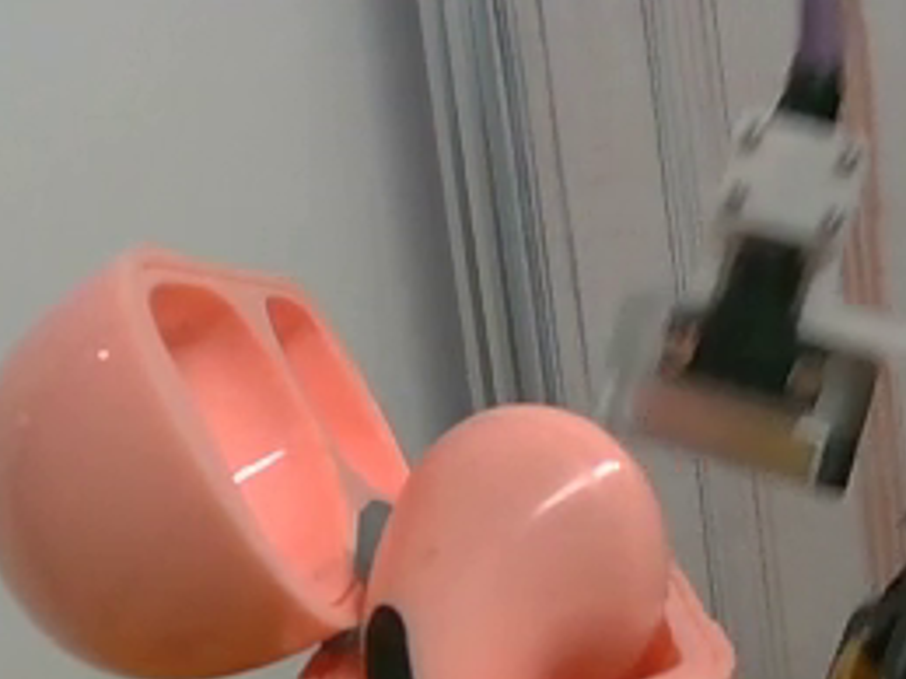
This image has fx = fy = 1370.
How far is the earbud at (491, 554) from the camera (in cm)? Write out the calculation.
Physical size ≈ 1.5 cm
Edge pixels: (376, 554), (669, 554)
Apparent size = 669 − 376 = 293 px
Distance = focal length × physical size / apparent size = 1370 × 1.5 / 293 = 7.0 cm
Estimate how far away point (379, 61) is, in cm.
93.5
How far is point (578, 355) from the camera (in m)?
0.91
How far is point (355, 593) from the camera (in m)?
0.07
